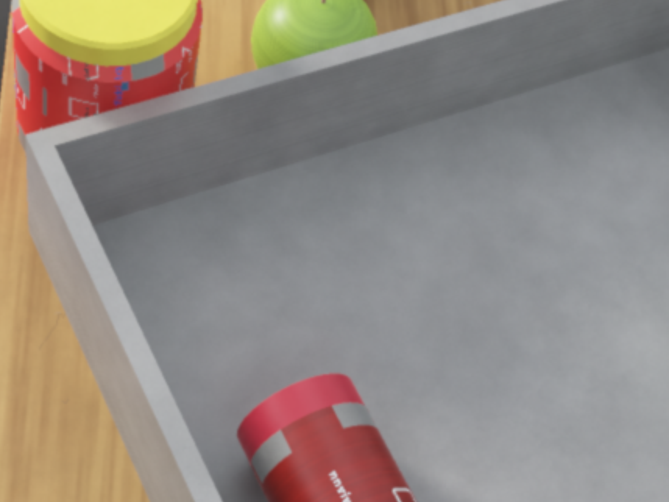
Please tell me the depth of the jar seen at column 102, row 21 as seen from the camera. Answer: Looks like 64.8 centimeters.
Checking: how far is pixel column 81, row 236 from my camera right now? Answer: Depth: 62.8 centimeters.
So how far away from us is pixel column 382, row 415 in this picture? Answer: Estimated at 68.5 centimeters.
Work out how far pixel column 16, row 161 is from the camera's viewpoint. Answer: About 73.4 centimeters.
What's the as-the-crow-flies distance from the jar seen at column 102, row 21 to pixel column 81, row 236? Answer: It comes to 9.6 centimeters.
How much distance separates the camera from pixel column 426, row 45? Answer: It's 72.3 centimeters away.
